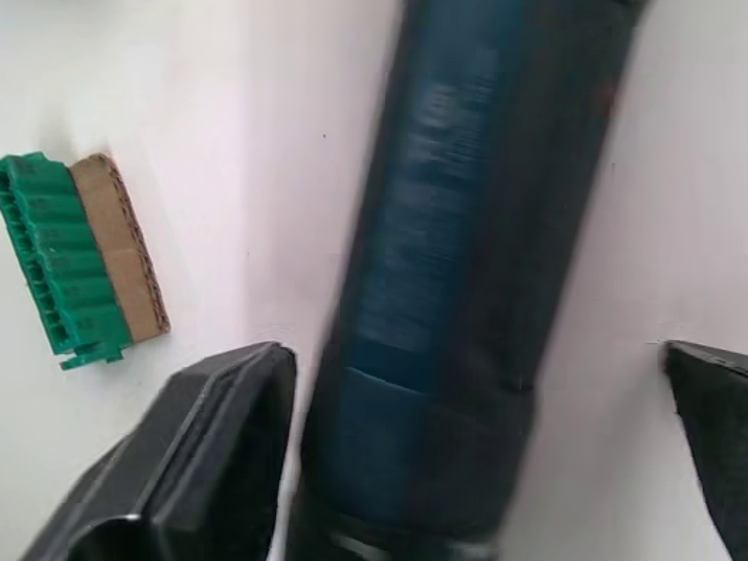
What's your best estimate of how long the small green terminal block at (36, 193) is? 4.6cm
